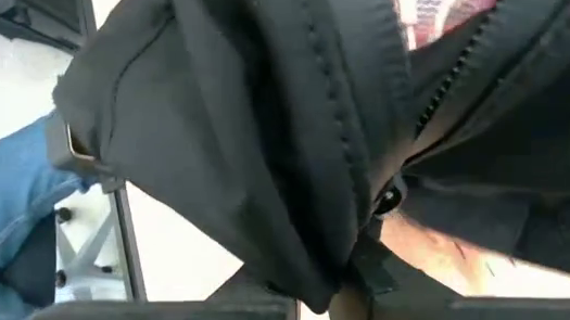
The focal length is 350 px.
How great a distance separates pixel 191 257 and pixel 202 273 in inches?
0.62

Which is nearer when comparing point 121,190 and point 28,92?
point 121,190

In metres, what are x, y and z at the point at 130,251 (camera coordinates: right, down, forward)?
(-0.133, 0.079, 0.296)

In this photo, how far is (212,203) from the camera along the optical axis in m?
0.07

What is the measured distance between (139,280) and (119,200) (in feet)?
0.24

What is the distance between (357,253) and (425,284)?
1.6 cm

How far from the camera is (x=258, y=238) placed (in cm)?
6.7

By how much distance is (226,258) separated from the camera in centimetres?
26.8

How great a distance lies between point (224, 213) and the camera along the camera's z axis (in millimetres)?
67

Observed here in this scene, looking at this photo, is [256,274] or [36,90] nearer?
[256,274]

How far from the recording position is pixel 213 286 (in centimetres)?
26.8

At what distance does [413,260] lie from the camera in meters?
0.22

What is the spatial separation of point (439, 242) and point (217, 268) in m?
0.16

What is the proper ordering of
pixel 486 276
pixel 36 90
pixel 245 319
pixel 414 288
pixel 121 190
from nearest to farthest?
pixel 245 319, pixel 414 288, pixel 486 276, pixel 121 190, pixel 36 90

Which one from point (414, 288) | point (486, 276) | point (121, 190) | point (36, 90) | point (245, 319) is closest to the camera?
point (245, 319)

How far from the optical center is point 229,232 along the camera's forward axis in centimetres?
6.7

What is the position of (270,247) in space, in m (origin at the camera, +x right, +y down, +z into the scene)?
(-0.003, 0.017, 0.067)

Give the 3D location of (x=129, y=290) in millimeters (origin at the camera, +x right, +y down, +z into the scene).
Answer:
(-131, 110, 289)

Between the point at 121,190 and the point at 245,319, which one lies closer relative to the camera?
the point at 245,319

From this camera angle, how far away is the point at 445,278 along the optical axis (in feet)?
0.71

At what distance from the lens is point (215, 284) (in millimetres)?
268

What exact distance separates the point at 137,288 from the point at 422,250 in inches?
8.91
